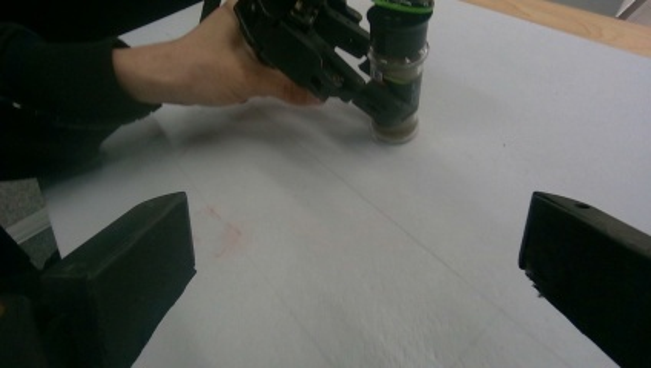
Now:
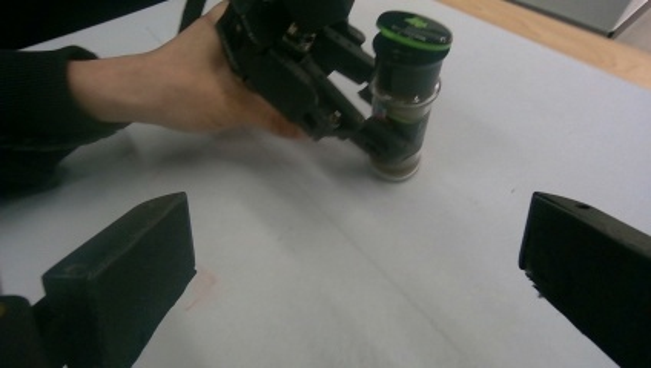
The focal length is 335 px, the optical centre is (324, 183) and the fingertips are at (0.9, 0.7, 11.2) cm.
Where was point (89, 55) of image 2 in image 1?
[125, 45]
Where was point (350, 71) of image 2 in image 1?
[350, 46]
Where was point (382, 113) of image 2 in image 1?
[379, 76]
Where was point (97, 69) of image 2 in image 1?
[136, 55]
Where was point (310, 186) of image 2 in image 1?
[320, 152]
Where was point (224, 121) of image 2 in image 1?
[243, 92]
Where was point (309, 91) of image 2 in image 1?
[314, 54]
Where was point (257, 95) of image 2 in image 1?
[271, 69]
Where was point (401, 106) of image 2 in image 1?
[395, 67]
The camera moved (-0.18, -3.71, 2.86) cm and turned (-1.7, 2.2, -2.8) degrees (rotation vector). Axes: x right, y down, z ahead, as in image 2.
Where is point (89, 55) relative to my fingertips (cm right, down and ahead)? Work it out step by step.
In image 1: (125, 45)
Lens distortion: small
Without the rotation = (125, 45) rotated by (1.7, -2.2, 2.8) degrees = (112, 19)
Shift in y = 19 - 55 = -36 px
Pixels from centre = 19 - 183 = -164 px
Depth = (focal length × move down - pixels from centre × move ahead) / shift = (335 × (-3.71) - (-164) × 2.86) / (-36) = (-1242.85 - (-469.04)) / (-36) = -773.81 / (-36) = 21.5 cm
Right of the camera ≈ -15.3 cm
Down from the camera ≈ -8.3 cm
Offset = (right, down, depth) - fingertips = (-15.3, -8.3, 21.5) - (0.9, 0.7, 11.2) = (-16.2, -9.0, 10.3) cm
Is that point where the fingertips would close? no
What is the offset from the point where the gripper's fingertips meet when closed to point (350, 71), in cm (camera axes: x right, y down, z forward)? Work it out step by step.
In image 1: (350, 46)
Lens distortion: small
Without the rotation = (350, 46) rotated by (1.7, -2.2, 2.8) degrees = (344, 36)
Shift in y = 36 - 71 = -35 px
Pixels from centre = 36 - 183 = -147 px
Depth = (focal length × move down - pixels from centre × move ahead) / shift = (335 × (-3.71) - (-147) × 2.86) / (-35) = (-1242.85 - (-420.42)) / (-35) = -822.43 / (-35) = 23.5 cm
Right of the camera = (x - centre x) × depth / focal length = (350 - 324) × 23.5 / 335 = 1.8 cm
Down from the camera = (y - centre y) × depth / focal length = (71 - 183) × 23.5 / 335 = -7.9 cm
Offset = (right, down, depth) - fingertips = (1.8, -7.9, 23.5) - (0.9, 0.7, 11.2) = (0.9, -8.6, 12.3) cm
Is that point where the fingertips would close? no
